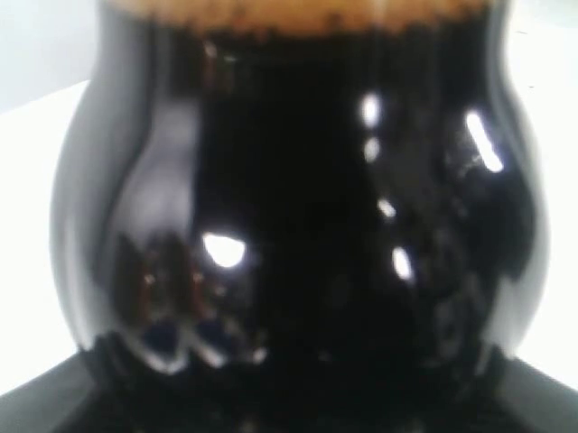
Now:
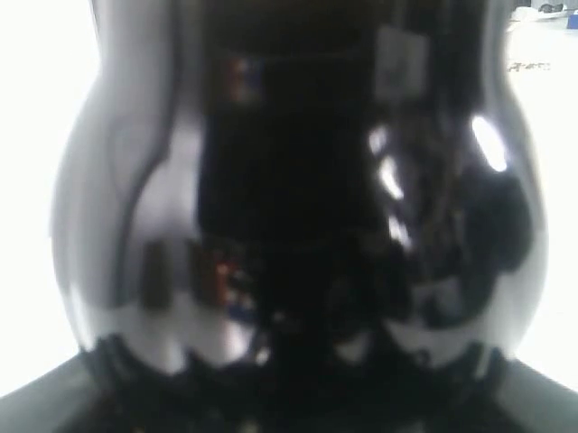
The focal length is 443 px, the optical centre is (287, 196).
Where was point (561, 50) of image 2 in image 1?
out of view
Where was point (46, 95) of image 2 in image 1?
out of view
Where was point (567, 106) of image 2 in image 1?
out of view
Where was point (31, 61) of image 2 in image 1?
out of view
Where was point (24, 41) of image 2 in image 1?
out of view
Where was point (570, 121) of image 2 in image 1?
out of view
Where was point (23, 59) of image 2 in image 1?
out of view
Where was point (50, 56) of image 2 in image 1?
out of view
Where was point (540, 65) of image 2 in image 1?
out of view
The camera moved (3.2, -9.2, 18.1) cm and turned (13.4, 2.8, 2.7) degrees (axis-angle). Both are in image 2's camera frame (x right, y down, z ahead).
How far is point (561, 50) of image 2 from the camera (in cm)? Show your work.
Same point in image 1: out of view, so can't triangulate
Estimated depth ≈ 132.4 cm
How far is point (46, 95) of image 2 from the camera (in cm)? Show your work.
Same point in image 1: out of view, so can't triangulate
Estimated depth ≈ 77.9 cm
